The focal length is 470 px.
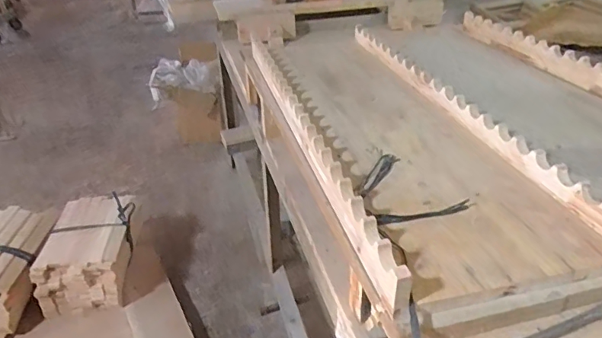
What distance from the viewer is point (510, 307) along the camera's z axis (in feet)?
1.909

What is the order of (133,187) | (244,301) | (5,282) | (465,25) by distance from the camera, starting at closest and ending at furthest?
(5,282), (465,25), (244,301), (133,187)

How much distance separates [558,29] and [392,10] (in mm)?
905

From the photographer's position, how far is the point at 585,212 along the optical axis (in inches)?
26.78

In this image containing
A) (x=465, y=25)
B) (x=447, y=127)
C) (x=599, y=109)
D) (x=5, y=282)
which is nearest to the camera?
(x=447, y=127)

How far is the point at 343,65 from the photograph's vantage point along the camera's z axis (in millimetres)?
1295

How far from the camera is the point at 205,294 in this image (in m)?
1.867

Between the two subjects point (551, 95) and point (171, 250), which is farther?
point (171, 250)

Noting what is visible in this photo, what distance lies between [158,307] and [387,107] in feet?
3.494

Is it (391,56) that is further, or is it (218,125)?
(218,125)

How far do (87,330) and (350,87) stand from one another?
115.4 cm

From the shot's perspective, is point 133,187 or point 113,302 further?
point 133,187

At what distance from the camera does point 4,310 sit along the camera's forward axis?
1439 millimetres

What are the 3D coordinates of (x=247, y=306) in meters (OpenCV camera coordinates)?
(-0.205, 0.525, 1.810)

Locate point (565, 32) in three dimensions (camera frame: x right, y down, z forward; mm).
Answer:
(810, -420, 1457)

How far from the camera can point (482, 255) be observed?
63.8cm

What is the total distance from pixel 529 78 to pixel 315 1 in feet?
4.079

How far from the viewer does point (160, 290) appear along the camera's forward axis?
5.547 feet

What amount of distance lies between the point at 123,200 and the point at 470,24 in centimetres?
141.6

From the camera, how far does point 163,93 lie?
2.833 meters

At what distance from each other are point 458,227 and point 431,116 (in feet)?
1.161

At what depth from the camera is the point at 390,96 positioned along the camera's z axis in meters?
1.087

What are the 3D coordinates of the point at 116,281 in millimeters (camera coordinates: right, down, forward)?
(-602, 368, 1554)
